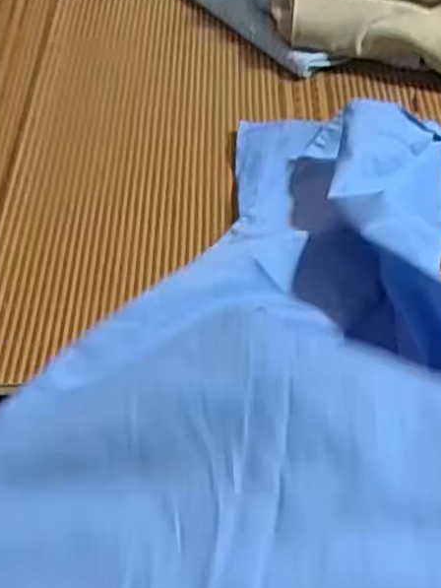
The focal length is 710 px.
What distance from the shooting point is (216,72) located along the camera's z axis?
0.754 meters

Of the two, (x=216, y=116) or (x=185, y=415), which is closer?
(x=185, y=415)

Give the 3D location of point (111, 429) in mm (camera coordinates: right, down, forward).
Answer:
(-59, 74, 382)

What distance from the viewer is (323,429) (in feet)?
1.168

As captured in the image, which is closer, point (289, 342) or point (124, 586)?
point (124, 586)

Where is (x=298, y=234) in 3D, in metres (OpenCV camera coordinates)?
(0.060, -0.045, 0.553)

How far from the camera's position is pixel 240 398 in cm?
36.9

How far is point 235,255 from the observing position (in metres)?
0.545

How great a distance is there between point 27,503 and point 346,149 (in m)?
0.365

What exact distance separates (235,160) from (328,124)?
92 millimetres

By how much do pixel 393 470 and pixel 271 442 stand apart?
0.199 feet

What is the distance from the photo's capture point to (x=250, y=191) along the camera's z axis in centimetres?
62.5

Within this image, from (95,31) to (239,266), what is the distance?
0.409 m

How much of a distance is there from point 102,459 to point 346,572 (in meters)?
0.138

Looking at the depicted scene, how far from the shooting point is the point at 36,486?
14.76 inches

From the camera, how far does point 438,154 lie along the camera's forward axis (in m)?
0.625

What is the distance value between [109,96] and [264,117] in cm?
16.0

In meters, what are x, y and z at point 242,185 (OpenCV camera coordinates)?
(0.019, -0.094, 0.633)

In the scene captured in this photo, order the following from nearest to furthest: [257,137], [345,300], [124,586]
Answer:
[124,586] < [345,300] < [257,137]

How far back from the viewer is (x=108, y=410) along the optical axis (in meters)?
0.391

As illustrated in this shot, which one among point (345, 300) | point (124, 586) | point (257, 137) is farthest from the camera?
point (257, 137)

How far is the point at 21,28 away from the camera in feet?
2.671

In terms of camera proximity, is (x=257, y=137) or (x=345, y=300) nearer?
(x=345, y=300)
